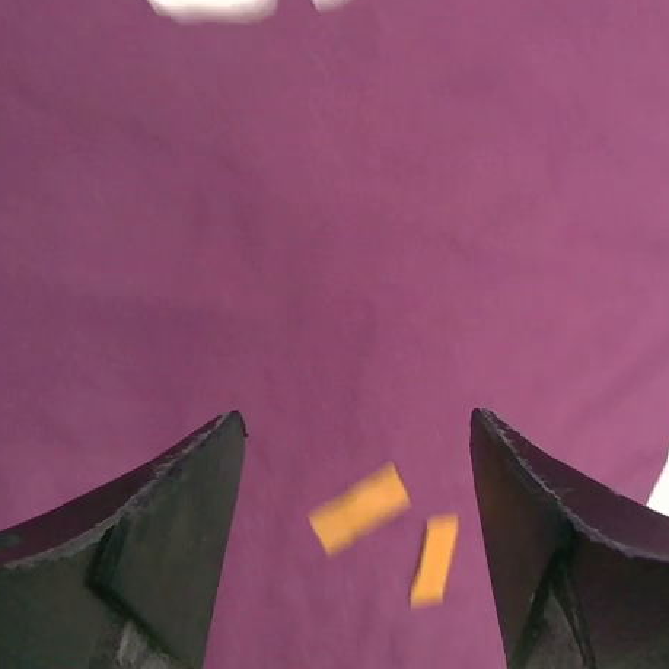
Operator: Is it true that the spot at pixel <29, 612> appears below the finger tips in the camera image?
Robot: Yep.
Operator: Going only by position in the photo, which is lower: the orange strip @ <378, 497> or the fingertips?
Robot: The orange strip @ <378, 497>.
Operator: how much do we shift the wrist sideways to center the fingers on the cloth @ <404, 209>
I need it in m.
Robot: Right: 0.017m.
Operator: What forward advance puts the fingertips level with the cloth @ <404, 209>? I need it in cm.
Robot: ~15.8cm.
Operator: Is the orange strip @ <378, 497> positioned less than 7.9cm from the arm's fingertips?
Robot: Nope.
